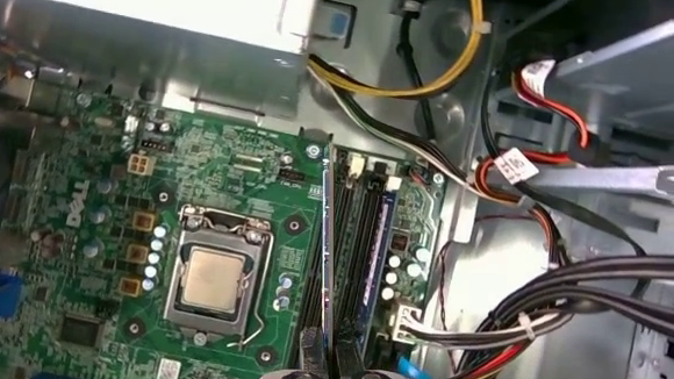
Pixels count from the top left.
Prompt: Which horizontal direction should the processor socket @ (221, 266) be moved so that it is in the centre of the image, not off to one side?
Response: right

Prompt: width of the processor socket more than 11 centimetres?
Response: no

Prompt: For the motherboard @ (160, 245) to end up horizontally centred in the image, which way sideways does it need to move?
Response: right

